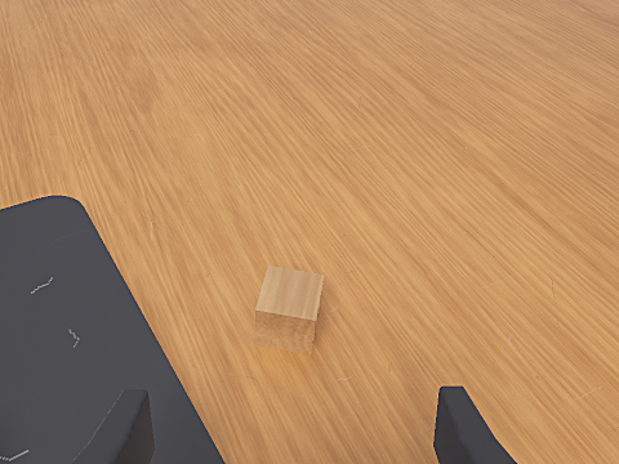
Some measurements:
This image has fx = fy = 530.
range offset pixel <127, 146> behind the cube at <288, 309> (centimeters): 10.5
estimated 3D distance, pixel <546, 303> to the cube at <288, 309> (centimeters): 12.8
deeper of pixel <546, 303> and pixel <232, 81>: pixel <232, 81>
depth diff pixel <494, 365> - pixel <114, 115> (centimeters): -10.9
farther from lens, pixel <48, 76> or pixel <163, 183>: pixel <48, 76>
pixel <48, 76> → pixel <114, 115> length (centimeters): 6.8
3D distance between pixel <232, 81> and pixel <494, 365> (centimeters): 25.7
